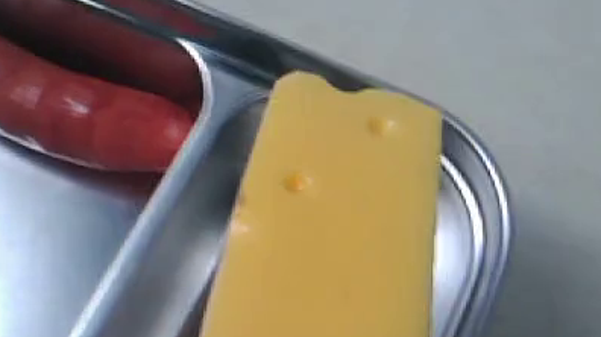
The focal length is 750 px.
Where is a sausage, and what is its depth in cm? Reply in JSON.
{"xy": [94, 122], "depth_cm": 22.6}
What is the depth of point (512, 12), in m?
0.28
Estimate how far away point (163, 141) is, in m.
0.22
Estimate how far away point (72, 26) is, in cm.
22.3
